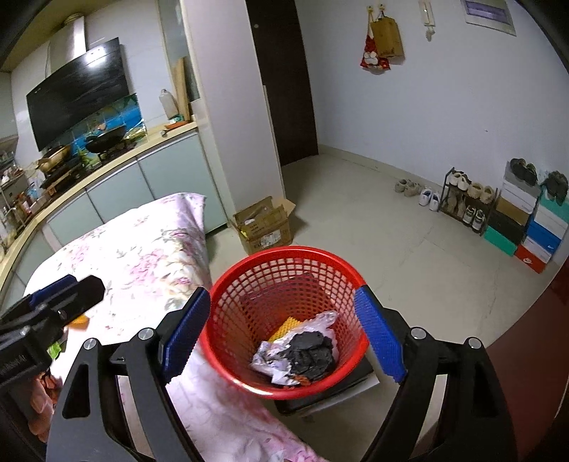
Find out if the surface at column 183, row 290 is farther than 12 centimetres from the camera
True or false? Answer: true
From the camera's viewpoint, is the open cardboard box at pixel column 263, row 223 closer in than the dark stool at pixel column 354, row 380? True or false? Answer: false
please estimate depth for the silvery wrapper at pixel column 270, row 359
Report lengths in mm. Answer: Around 290 millimetres.
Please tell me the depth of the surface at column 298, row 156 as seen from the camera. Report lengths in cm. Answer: The surface at column 298, row 156 sits about 231.3 centimetres away.
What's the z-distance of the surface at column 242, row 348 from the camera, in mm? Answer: Roughly 297 millimetres.
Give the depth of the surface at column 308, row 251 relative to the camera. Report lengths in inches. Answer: I'd say 11.9 inches.
